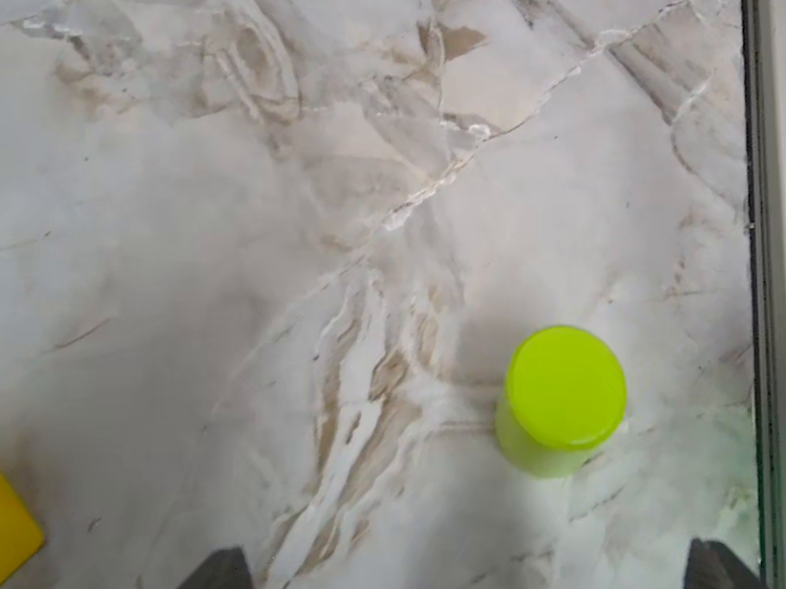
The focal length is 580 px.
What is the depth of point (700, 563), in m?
0.089
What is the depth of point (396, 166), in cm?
21.7
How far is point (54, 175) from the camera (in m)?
0.207
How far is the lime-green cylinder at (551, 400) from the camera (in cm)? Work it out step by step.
Real span ~ 2.9 cm
Opposite edges: (504, 386), (622, 423)
Span in pixels = sqrt((622 - 504)**2 + (423 - 386)**2) = 124 px
Distance from the camera = focal length * real span / span in pixels = 580 * 2.9 / 124 = 13.6 cm
